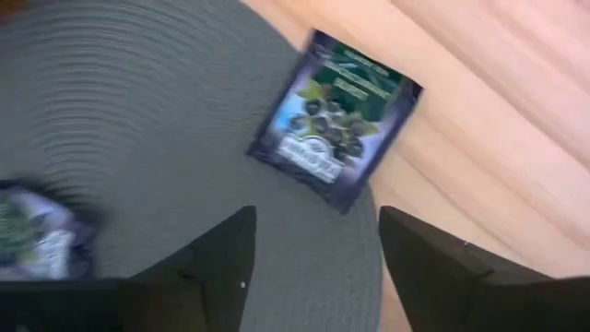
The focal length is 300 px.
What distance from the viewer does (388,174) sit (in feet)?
0.541

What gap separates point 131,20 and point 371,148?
0.161 m

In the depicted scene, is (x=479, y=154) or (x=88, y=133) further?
(x=88, y=133)

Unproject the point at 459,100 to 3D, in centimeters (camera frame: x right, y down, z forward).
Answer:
(8.9, -3.5, 15.8)

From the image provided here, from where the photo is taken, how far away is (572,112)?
151mm

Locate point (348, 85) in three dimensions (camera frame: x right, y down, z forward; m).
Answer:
(0.029, -0.043, 0.155)

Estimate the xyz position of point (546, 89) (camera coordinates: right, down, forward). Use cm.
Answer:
(13.0, -4.0, 15.1)

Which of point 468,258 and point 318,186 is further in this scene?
point 318,186

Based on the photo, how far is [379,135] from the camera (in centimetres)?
15.3

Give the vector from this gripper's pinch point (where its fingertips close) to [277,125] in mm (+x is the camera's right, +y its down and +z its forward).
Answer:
(-18, -40, 45)

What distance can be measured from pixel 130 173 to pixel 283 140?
0.337 ft

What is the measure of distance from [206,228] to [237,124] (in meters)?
0.065

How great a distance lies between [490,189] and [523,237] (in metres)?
0.031

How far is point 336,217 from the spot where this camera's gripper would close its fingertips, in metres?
0.062

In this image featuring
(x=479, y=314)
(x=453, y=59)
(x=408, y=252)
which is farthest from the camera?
(x=453, y=59)

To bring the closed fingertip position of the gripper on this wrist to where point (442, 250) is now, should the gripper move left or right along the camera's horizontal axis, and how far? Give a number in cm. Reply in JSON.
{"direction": "right", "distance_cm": 2.5}

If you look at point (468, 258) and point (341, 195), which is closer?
point (468, 258)

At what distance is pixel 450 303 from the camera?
0.067 meters

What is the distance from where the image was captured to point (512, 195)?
15.7 centimetres

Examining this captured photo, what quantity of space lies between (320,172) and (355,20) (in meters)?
0.085

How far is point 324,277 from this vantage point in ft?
0.566

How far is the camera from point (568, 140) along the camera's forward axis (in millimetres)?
152

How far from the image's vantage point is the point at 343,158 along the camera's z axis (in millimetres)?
155

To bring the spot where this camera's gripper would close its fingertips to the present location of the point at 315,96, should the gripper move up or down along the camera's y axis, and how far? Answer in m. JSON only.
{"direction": "up", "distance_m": 0.056}

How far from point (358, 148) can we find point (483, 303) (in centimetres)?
10.3

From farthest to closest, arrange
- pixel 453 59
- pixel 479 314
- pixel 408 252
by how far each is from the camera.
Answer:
pixel 453 59, pixel 408 252, pixel 479 314

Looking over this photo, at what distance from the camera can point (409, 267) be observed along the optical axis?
84 mm
